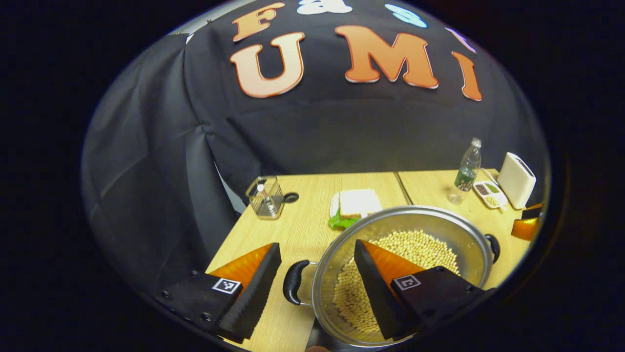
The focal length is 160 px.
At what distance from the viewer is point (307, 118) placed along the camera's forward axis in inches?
18.74

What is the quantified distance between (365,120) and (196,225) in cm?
90.8

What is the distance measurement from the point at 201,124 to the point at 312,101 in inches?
20.68

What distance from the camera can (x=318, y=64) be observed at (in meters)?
0.340

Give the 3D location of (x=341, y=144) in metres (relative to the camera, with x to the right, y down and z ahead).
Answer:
(0.102, -0.137, 0.527)

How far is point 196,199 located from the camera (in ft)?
1.976

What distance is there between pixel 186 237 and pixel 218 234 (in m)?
0.201

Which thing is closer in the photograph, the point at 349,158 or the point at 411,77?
the point at 411,77

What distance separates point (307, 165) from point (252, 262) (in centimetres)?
54.3

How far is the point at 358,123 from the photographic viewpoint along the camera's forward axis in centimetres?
45.2

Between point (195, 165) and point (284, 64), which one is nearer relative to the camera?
point (284, 64)

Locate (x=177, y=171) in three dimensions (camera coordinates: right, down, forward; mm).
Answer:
(-599, -39, 508)

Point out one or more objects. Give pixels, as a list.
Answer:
- steel pot [468, 239]

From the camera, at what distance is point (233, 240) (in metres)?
0.424

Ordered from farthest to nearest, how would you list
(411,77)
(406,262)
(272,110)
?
(272,110), (411,77), (406,262)

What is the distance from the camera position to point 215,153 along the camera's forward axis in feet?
2.164

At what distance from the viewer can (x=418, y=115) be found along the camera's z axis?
37.6 cm

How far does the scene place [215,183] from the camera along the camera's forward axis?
0.686 metres
